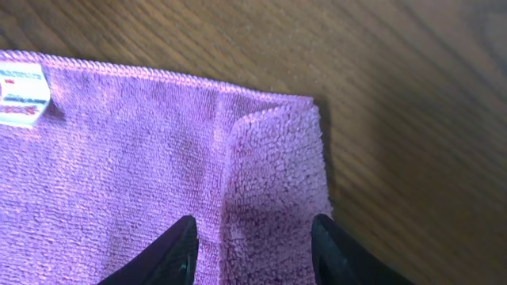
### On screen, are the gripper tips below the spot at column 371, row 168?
Yes.

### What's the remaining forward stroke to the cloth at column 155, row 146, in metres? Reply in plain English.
Along the gripper's pointing direction, the cloth at column 155, row 146 lies ahead of the fingertips by 0.047 m.

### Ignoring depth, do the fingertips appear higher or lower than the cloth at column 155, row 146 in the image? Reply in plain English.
In the image, the fingertips appear lower than the cloth at column 155, row 146.

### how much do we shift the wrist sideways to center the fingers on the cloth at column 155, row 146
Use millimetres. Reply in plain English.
To be in line with the cloth at column 155, row 146, the fingertips should slide 49 mm to the left.

